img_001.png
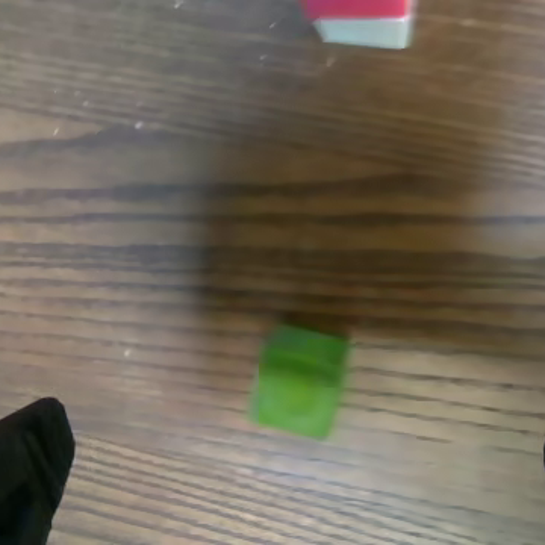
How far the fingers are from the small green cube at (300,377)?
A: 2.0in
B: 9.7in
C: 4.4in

A

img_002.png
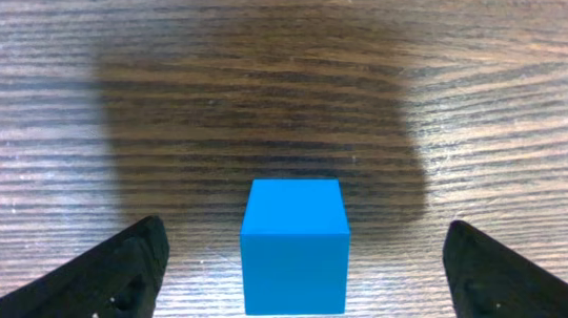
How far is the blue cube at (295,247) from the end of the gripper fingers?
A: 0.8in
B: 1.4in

A

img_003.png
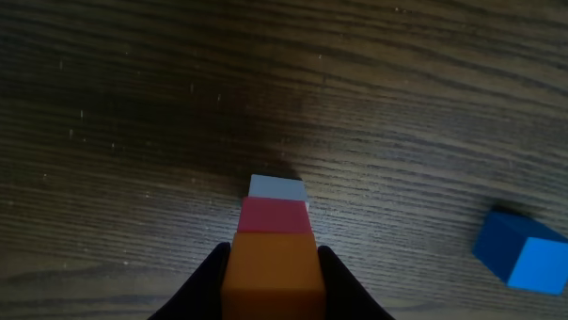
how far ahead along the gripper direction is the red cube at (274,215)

0.7in

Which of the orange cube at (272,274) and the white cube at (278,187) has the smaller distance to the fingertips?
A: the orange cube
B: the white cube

A

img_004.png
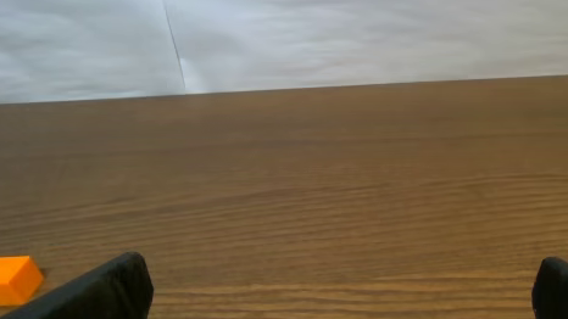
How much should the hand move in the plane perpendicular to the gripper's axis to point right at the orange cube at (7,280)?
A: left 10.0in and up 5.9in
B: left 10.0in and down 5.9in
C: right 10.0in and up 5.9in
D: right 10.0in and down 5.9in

B

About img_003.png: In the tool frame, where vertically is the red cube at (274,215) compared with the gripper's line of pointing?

up 0.2in

